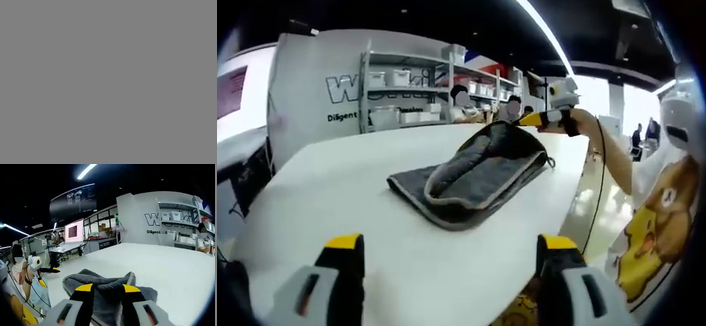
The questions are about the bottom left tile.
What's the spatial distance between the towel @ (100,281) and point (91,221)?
I'd say 541 cm.
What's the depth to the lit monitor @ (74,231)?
Looks like 67 cm.
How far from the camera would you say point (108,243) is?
Roughly 264 cm.
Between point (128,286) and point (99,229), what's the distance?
~307 cm
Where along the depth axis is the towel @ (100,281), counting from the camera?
The towel @ (100,281) sits about 20 cm away.
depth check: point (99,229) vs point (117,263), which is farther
I think point (99,229).
